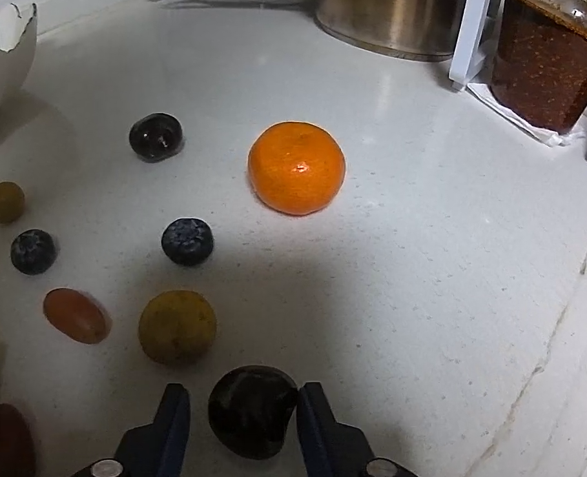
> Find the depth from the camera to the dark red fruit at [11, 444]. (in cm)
About 9.5cm.
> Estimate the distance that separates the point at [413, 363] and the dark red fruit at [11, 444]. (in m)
0.151m
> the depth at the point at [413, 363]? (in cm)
The depth is 14.4cm.
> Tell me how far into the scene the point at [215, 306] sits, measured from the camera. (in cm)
About 15.3cm from the camera.
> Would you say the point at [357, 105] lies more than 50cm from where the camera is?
no
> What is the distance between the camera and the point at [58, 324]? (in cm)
13.2cm from the camera.
